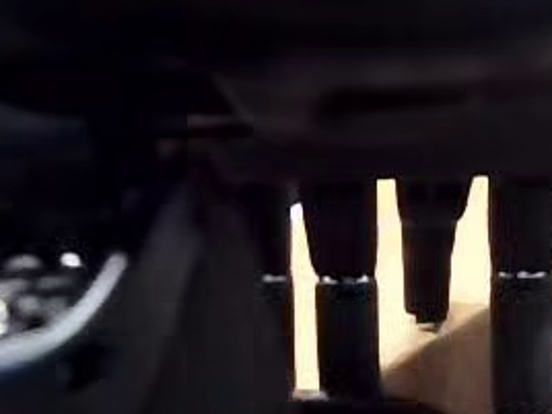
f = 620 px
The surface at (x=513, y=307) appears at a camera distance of 5 inches.
